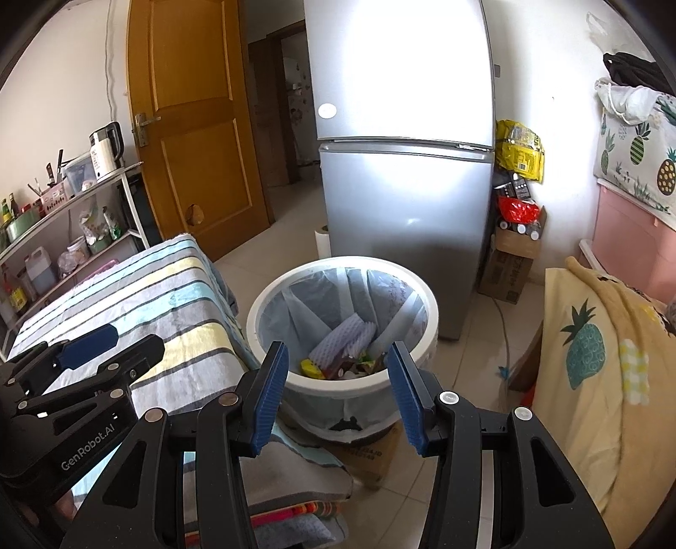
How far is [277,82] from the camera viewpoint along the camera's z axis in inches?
90.43

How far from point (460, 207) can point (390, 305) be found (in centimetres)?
33.6

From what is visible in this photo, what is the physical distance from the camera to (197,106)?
107.0 cm

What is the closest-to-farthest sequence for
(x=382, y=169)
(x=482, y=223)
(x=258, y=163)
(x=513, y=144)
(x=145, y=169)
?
1. (x=482, y=223)
2. (x=382, y=169)
3. (x=513, y=144)
4. (x=145, y=169)
5. (x=258, y=163)

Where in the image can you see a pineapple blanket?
(591, 351)

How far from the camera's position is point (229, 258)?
149.1cm

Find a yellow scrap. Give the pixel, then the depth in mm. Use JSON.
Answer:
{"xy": [312, 368], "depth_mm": 400}

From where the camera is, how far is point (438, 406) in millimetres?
71

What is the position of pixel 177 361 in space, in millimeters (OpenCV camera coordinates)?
(-156, 83, 209)

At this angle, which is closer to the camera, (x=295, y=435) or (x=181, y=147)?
(x=295, y=435)

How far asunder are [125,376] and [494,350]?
950mm

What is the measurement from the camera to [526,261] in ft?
2.657

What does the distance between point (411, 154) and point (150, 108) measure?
1262 millimetres

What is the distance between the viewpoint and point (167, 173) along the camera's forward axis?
1.071 metres

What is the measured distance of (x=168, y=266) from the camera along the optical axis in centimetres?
38.6

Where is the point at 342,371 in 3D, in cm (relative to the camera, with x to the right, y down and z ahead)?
(0.7, 15.4, 39.6)

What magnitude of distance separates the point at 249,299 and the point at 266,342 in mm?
883

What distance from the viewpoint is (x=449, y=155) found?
519mm

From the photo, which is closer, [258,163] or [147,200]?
[147,200]
